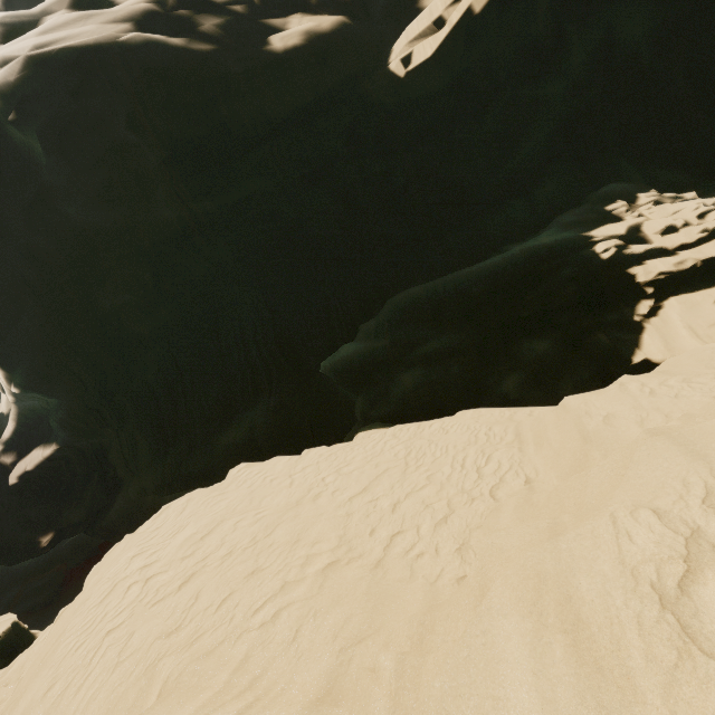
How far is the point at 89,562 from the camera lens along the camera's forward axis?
36.2 meters

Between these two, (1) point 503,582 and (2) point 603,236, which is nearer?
(1) point 503,582

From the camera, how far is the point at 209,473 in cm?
2394

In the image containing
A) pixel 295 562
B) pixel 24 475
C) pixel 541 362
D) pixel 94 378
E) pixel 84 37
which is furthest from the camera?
pixel 24 475

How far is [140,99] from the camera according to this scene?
2098 centimetres

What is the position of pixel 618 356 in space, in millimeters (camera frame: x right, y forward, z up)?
(9520, 13047, 20)

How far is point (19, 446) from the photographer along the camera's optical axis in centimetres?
3250

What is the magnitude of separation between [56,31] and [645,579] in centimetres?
3605

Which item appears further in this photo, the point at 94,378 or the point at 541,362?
the point at 94,378

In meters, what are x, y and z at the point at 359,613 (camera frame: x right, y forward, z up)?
(0.02, 5.03, -3.61)

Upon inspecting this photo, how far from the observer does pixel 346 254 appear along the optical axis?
22812 mm

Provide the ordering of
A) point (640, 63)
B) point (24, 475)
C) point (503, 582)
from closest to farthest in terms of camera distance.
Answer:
point (503, 582), point (640, 63), point (24, 475)

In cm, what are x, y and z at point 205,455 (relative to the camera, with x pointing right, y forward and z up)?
(-1038, 2433, -665)

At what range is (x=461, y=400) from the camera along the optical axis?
50.5ft

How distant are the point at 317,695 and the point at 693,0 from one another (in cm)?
2854

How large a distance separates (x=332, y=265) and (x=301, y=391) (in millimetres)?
8482

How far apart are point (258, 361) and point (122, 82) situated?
18144 mm

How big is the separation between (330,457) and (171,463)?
62.8 feet

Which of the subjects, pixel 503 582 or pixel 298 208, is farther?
pixel 298 208

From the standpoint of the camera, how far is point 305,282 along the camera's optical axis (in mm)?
23234

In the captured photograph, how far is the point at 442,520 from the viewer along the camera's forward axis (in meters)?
6.59

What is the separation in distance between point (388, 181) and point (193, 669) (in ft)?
72.3

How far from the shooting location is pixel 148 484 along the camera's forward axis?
26000 millimetres
